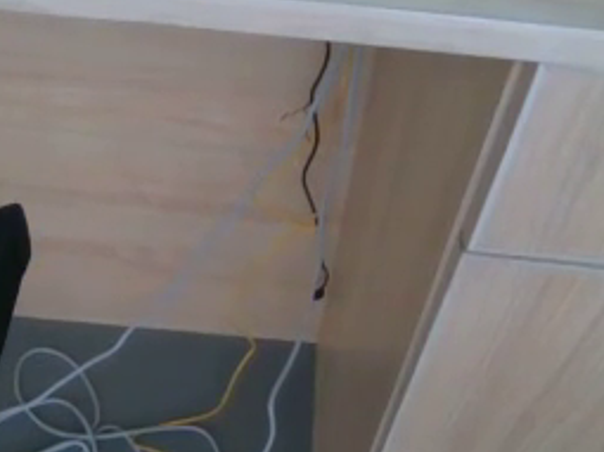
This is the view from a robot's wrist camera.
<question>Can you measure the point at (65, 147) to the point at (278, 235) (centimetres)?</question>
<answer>about 31.5 cm</answer>
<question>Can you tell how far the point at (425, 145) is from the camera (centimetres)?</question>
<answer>about 58.5 cm</answer>
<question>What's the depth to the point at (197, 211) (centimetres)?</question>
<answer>about 113.4 cm</answer>
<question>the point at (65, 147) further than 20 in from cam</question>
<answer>yes</answer>
